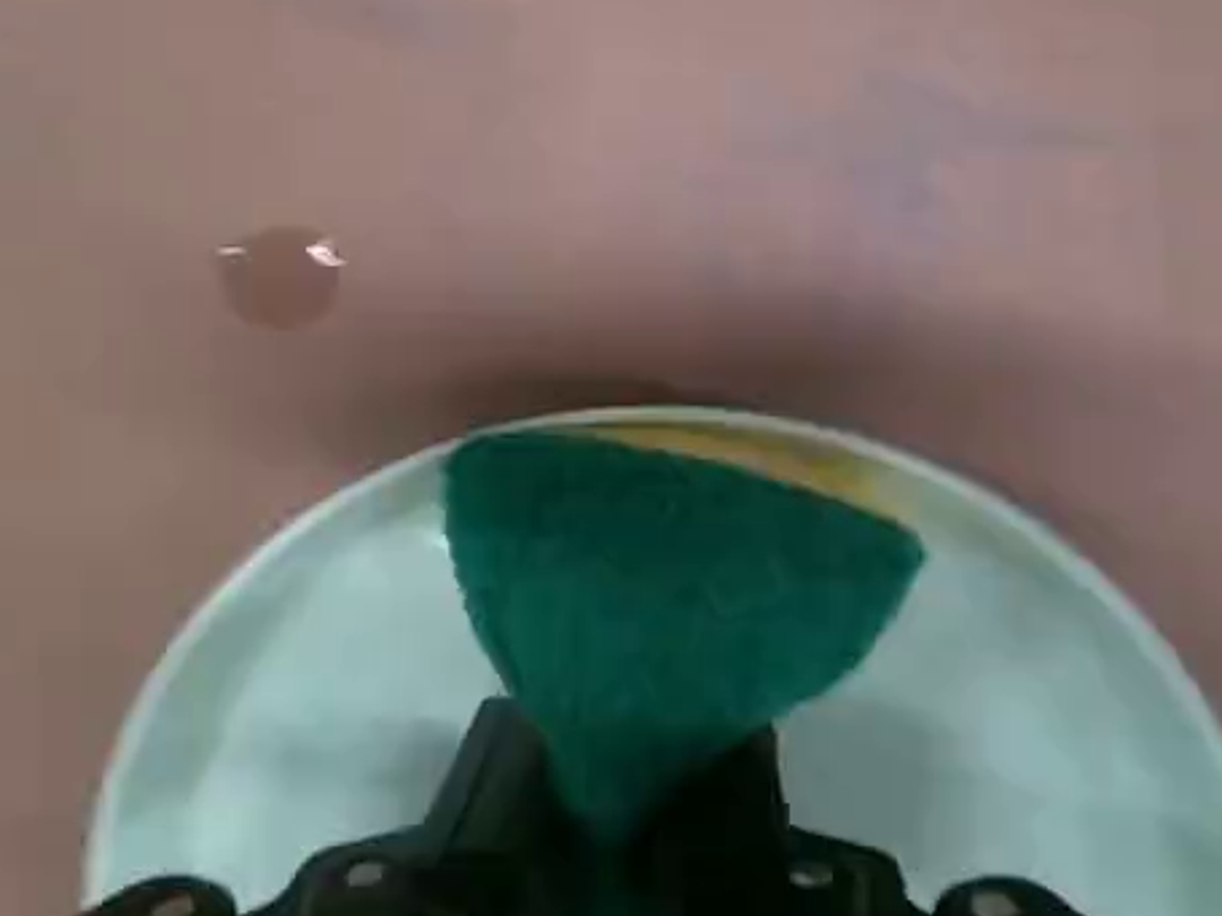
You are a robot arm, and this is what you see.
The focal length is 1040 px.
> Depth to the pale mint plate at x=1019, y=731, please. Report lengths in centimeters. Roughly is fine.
It's about 16 centimeters away.
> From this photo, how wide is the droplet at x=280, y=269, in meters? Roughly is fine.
It's about 0.02 meters across.
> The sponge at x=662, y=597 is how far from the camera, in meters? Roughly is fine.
It's about 0.13 meters away.
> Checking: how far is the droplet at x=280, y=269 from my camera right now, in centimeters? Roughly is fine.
Depth: 16 centimeters.
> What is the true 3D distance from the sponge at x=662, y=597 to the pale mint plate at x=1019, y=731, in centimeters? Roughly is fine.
The distance is about 7 centimeters.
